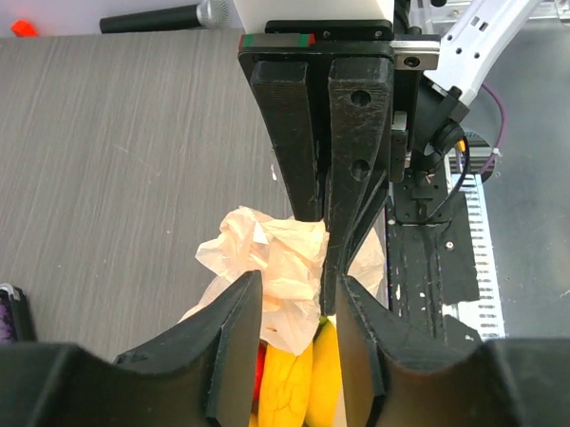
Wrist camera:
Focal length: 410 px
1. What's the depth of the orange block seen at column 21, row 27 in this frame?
28.8 in
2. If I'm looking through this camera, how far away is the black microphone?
27.7 in
